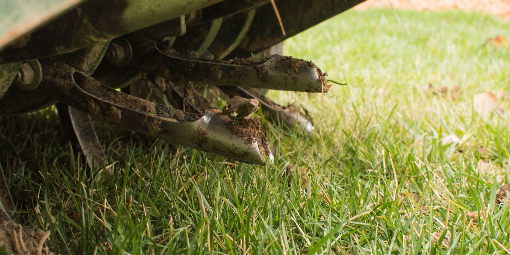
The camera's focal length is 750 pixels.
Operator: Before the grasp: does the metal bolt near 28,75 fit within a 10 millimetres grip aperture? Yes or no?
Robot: no
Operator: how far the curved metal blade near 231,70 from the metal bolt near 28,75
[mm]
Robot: Just about 136 millimetres.
